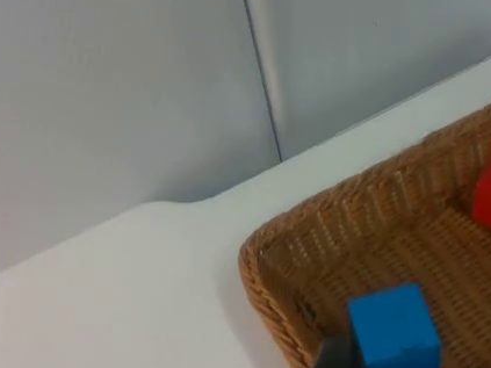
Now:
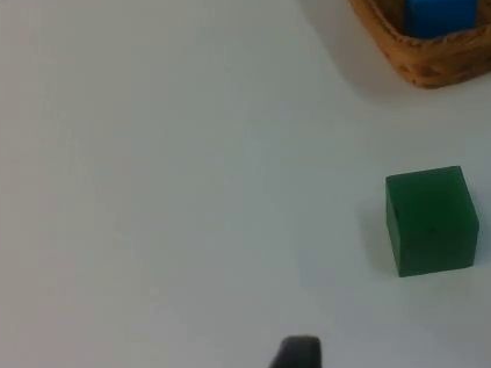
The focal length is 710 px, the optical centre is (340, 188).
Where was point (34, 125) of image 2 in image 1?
out of view
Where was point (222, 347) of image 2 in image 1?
out of view
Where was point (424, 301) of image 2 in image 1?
out of view
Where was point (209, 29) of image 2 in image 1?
out of view
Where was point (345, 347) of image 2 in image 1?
out of view
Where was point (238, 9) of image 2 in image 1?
[152, 331]
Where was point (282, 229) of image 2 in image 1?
out of view
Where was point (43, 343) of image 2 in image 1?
out of view
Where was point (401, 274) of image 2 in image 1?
out of view
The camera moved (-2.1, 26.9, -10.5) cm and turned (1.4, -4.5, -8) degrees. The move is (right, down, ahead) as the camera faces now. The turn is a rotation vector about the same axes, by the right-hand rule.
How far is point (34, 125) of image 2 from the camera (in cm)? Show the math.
Same point in image 1: out of view, so can't triangulate
Estimated depth ≈ 57.3 cm
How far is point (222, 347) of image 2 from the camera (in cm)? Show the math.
Same point in image 1: out of view, so can't triangulate
Estimated depth ≈ 43.8 cm
